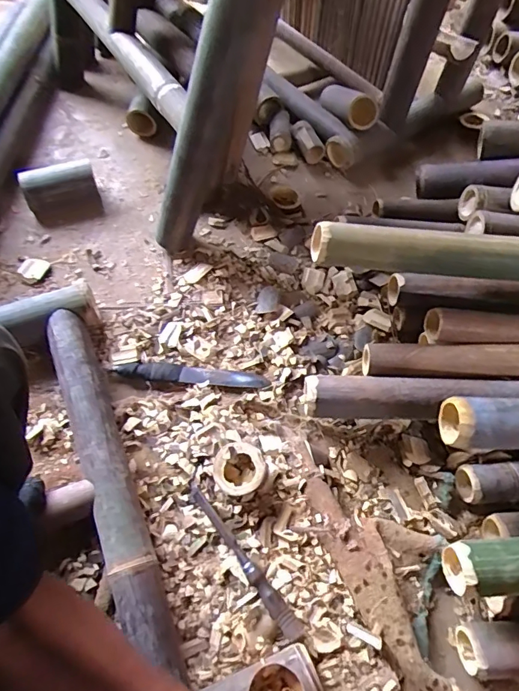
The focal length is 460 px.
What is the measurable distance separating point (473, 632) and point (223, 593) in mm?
330

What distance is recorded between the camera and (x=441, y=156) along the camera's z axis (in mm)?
1117

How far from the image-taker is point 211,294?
0.859 m

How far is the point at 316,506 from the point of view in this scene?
0.673m

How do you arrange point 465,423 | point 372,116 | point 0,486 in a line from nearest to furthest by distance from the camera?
1. point 0,486
2. point 465,423
3. point 372,116

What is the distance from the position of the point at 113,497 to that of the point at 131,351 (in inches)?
10.24

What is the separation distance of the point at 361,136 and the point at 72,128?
66.7cm

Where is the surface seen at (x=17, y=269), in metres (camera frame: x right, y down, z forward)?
(-0.458, -0.144, 0.862)

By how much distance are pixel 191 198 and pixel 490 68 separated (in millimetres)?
1044

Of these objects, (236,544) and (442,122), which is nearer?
(236,544)

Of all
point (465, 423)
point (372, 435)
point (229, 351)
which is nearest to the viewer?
point (465, 423)

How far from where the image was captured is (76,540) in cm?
65.1

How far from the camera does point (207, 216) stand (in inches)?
37.55

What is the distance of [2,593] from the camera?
340 mm

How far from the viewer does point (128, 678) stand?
35.7 cm

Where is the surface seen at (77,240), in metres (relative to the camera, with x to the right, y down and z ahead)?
(-0.359, -0.207, 0.901)

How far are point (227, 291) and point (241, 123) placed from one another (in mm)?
339

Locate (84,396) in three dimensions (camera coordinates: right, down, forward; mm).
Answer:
(-267, 78, 697)

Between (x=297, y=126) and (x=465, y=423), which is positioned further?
(x=297, y=126)

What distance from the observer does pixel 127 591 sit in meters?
0.574

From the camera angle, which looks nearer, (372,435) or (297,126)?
(372,435)

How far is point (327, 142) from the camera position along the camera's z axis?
1.020m

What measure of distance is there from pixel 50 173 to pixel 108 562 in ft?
2.431
